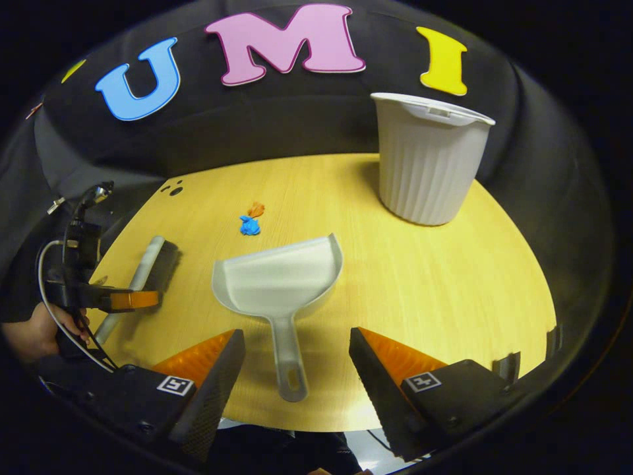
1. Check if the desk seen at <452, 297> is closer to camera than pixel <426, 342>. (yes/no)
No.
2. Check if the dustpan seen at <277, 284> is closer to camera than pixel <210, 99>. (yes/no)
Yes.
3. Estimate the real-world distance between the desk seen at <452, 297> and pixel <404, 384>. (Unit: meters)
About 0.261 m.
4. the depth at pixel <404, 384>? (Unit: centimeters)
About 6.7 cm.
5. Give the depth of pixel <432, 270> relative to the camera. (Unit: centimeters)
About 30.4 cm.
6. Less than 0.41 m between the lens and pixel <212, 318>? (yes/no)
Yes.
